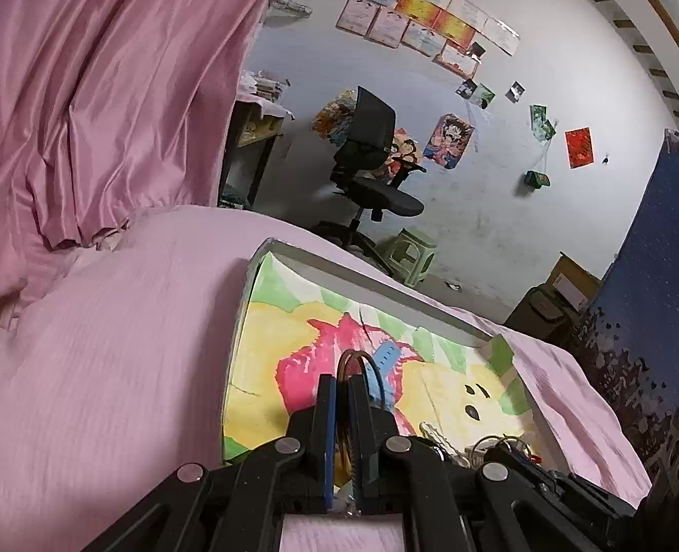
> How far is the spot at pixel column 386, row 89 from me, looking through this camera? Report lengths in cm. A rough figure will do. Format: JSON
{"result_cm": 171}
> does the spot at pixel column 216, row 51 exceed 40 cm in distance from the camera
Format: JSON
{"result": true}
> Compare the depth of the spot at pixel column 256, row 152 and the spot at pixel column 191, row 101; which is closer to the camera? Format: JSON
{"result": "spot at pixel column 191, row 101"}
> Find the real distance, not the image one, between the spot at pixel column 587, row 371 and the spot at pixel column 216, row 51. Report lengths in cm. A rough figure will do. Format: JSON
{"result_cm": 173}
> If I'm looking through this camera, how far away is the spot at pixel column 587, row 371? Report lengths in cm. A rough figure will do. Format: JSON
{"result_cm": 98}
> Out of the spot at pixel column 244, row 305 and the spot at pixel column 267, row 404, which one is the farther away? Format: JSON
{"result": "spot at pixel column 244, row 305"}
